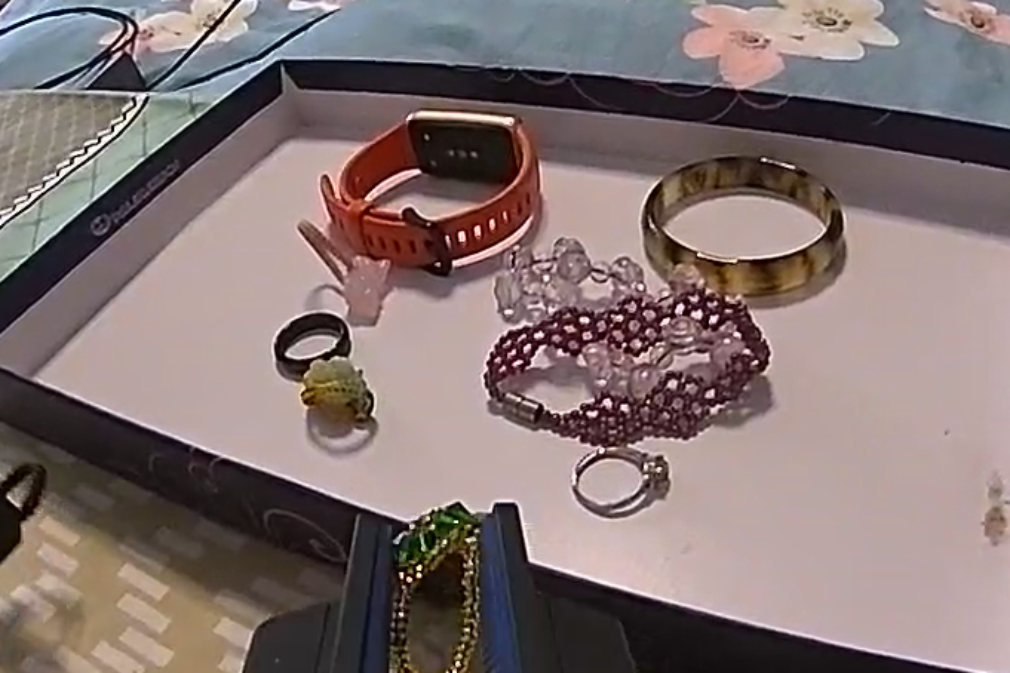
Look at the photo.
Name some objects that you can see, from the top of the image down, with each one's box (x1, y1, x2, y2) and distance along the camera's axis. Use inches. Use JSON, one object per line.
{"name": "orange smartwatch", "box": [320, 111, 541, 276], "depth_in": 11.9}
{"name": "brown patterned bangle", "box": [642, 156, 845, 299], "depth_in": 9.5}
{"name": "pink hair clip", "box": [298, 219, 390, 326], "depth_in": 10.8}

